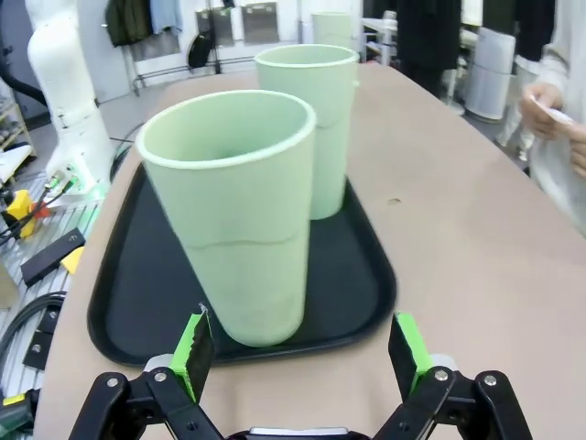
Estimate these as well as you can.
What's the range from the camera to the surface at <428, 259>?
0.293 m
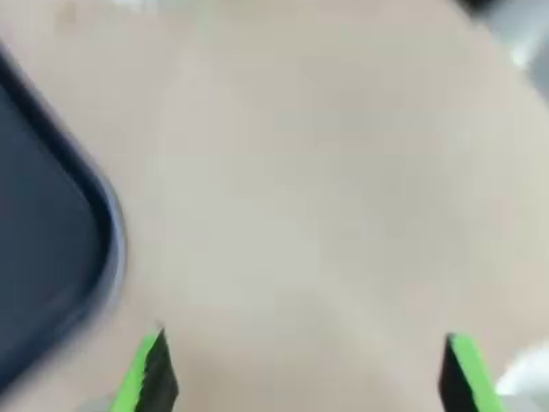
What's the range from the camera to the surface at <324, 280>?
0.260 m
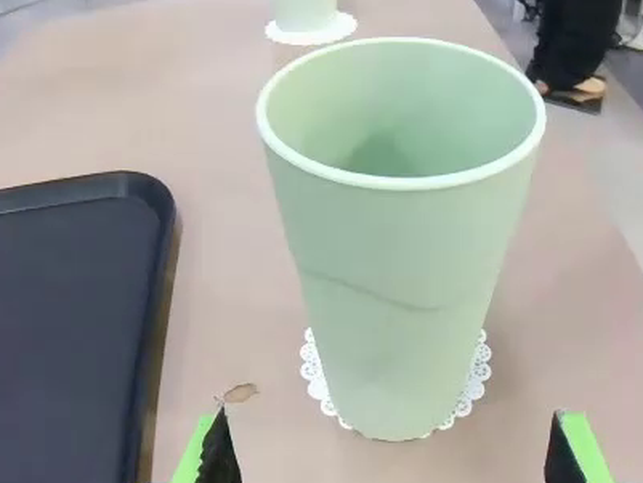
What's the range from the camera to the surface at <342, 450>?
0.256 m
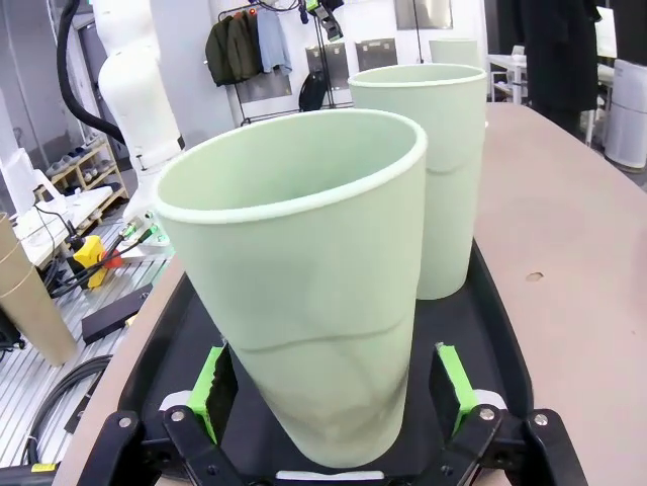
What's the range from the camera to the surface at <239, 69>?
3.346 m
